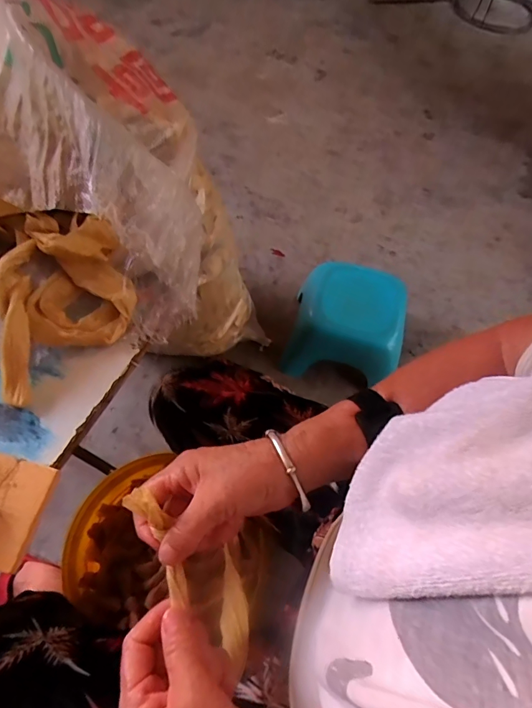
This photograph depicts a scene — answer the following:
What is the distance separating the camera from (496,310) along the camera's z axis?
1.062 metres

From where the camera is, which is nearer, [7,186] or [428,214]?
[7,186]

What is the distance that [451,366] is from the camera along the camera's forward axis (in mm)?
334

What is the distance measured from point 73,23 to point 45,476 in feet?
1.470

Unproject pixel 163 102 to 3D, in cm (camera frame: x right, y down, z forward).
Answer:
(-10.8, -26.7, 44.8)

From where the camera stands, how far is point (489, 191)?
1.185m

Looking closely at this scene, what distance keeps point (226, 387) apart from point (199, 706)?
0.324 metres

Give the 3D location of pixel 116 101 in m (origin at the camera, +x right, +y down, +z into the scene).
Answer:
(-0.148, -0.250, 0.418)

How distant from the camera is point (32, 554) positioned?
2.383 ft

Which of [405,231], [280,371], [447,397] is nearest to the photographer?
[447,397]

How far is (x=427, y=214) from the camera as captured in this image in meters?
1.156

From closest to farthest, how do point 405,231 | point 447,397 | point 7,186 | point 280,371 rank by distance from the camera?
point 447,397 < point 7,186 < point 280,371 < point 405,231

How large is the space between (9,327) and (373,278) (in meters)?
0.670

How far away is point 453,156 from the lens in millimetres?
1270

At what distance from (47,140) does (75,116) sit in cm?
3.4

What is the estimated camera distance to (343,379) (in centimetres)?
87.6

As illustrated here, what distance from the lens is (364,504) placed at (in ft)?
0.931

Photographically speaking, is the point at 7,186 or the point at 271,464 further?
the point at 7,186

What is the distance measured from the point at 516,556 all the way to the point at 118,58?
54.1 centimetres

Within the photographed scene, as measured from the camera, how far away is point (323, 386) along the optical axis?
89.6cm

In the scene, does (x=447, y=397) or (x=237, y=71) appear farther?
(x=237, y=71)

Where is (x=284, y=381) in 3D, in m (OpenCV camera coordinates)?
(0.041, 0.060, 0.933)

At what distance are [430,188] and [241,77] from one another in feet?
2.593
